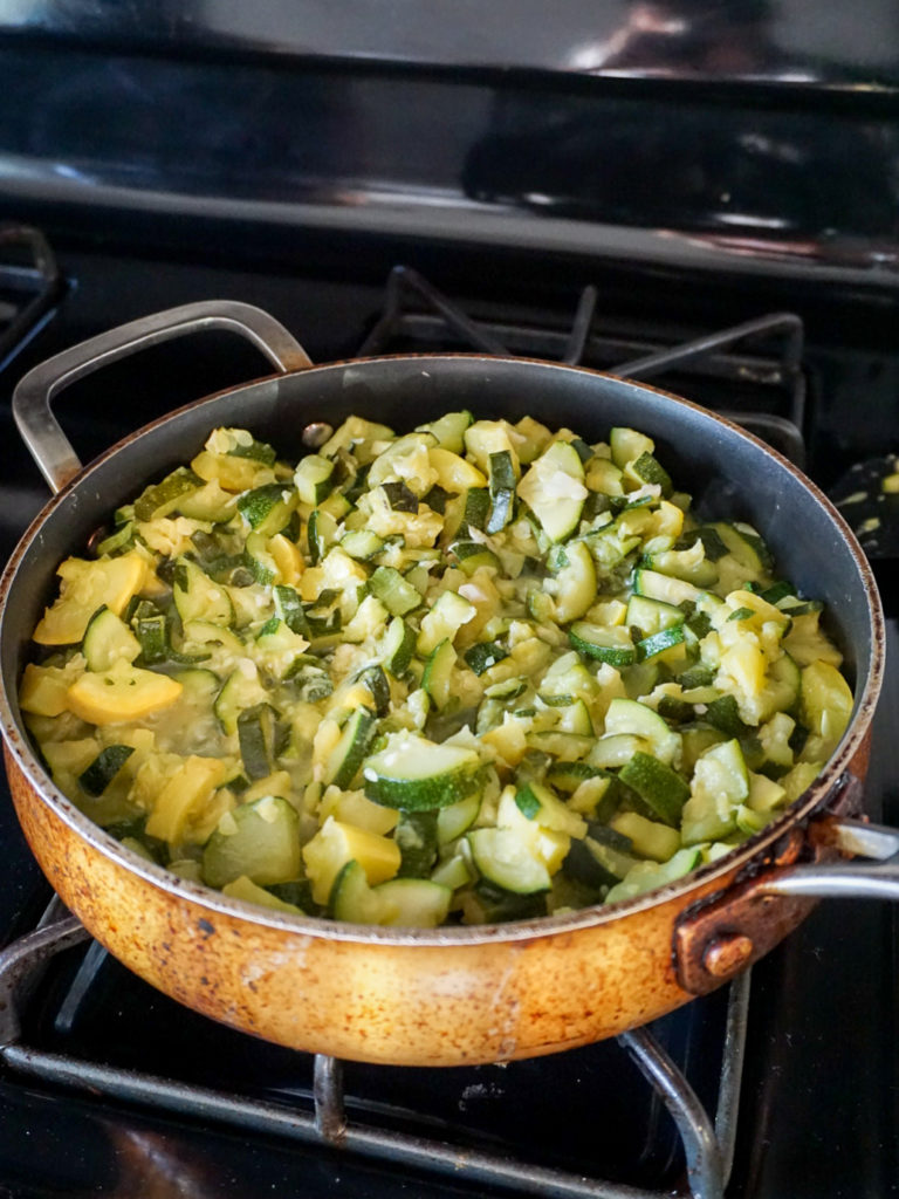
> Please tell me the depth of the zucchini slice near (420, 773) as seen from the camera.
53.2 cm
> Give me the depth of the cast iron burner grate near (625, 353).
76.6 cm
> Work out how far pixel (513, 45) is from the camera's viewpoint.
71.2 cm
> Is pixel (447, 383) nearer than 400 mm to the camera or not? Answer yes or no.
no
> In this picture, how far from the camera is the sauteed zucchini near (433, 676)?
58.3 cm
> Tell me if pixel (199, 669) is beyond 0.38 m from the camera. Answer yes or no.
yes
